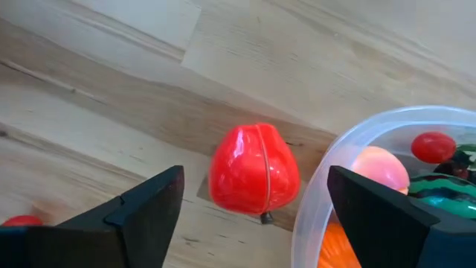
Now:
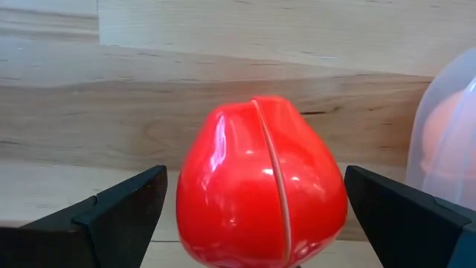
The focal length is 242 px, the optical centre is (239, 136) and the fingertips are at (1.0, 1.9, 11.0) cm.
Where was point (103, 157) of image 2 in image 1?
[155, 129]
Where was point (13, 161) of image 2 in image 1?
[97, 114]
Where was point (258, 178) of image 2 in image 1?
[257, 167]
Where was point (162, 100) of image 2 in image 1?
[204, 108]
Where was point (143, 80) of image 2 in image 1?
[198, 93]
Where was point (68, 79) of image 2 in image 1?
[153, 77]
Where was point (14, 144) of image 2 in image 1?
[102, 103]
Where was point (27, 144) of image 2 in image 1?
[109, 106]
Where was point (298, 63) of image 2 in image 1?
[281, 110]
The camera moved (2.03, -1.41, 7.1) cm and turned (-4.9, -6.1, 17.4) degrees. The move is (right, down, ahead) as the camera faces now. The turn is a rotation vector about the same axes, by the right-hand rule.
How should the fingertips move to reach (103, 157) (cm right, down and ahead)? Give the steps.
Same point in image 1: (155, 129)
Lens distortion: small
With the camera's turn undone = (155, 129) rotated by (4.9, 6.1, -17.4) degrees = (181, 130)
Shift in x = 181 - 103 = 78 px
Pixels from centre = 181 - 239 = -58 px
Depth = (focal length * move right - pixels from centre * move ahead) / shift = (242 * 2.03 - (-58) * 7.1) / 78 = (491.26 - (-411.8)) / 78 = 903.06 / 78 = 11.6 cm
Right of the camera = (x - centre x) * depth / focal length = (103 - 239) * 11.6 / 242 = -6.5 cm
Down from the camera = (y - centre y) * depth / focal length = (157 - 136) * 11.6 / 242 = 1.0 cm
From the fingertips = (right, down, depth) - fingertips = (-6.5, 1.0, 11.6) - (1.0, 1.9, 11.0) = (-7.5, -0.9, 0.6) cm
Between the fingers? no
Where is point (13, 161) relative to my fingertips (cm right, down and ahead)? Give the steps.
Same point in image 1: (97, 114)
Lens distortion: small
With the camera's turn undone = (97, 114) rotated by (4.9, 6.1, -17.4) degrees = (126, 133)
Shift in x = 126 - 13 = 113 px
Pixels from centre = 126 - 239 = -113 px
Depth = (focal length * move right - pixels from centre * move ahead) / shift = (242 * 2.03 - (-113) * 7.1) / 113 = (491.26 - (-802.3)) / 113 = 1293.56 / 113 = 11.4 cm
Right of the camera: about -10.8 cm
Down from the camera: about 1.2 cm
From the fingertips = (right, down, depth) - fingertips = (-10.8, 1.2, 11.4) - (1.0, 1.9, 11.0) = (-11.8, -0.7, 0.4) cm
Between the fingers? no
